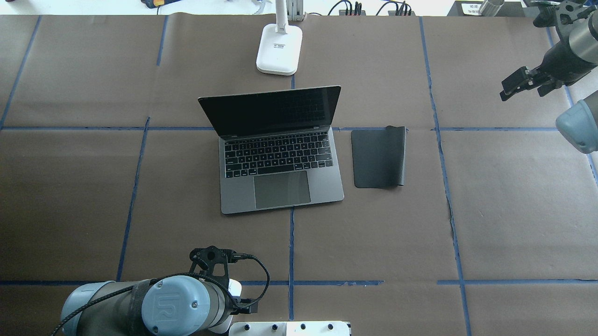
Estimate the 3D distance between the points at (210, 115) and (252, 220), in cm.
31.7
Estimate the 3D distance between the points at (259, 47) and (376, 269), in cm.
70.4
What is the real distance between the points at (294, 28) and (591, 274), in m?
0.996
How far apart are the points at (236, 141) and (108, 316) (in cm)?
51.7
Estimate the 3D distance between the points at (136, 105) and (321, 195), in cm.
58.5
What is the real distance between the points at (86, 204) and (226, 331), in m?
0.471
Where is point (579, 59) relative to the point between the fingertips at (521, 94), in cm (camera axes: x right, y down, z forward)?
-0.2, -2.8, -15.5
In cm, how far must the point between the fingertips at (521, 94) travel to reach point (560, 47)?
16.2
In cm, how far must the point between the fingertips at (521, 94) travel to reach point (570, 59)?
16.3
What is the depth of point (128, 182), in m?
0.833
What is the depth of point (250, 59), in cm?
97.8
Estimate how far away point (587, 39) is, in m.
0.532
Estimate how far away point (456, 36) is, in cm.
102.0
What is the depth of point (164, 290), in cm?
42.4
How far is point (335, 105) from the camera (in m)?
0.910
